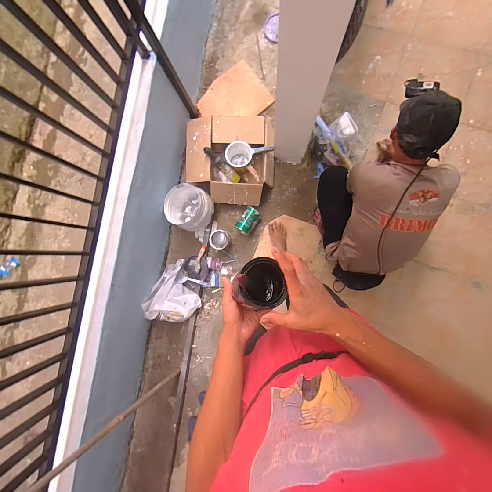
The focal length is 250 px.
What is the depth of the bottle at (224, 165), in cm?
132.1
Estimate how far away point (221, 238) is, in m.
1.339
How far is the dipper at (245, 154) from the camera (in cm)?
136.3
